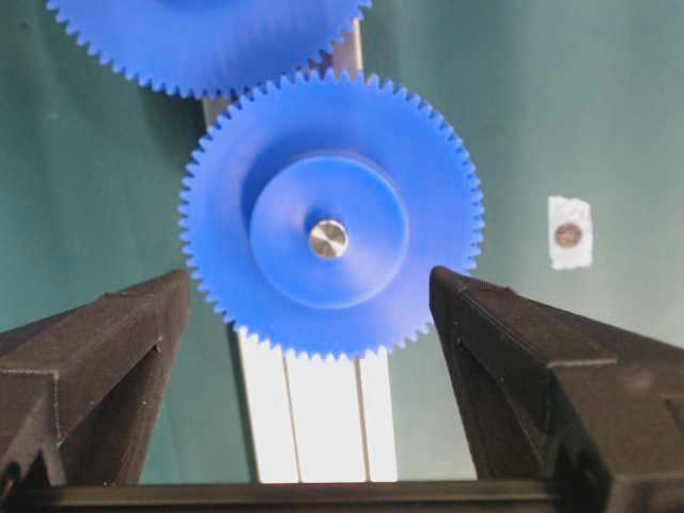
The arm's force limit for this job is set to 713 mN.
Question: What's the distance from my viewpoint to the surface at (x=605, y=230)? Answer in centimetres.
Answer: 29.9

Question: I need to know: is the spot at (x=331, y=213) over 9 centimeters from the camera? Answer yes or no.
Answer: yes

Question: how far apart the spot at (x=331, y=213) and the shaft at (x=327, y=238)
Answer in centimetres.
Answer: 0.6

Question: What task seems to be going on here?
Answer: The gripper seems to be fitting or removing a gear on a shaft.

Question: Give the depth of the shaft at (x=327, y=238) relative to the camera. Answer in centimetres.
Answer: 16.1

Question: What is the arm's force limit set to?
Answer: The arm's force limit is set to 713 mN.

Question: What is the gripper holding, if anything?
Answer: Nothing, the jaws look open

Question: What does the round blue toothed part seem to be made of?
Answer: It seems to be made of plastic.

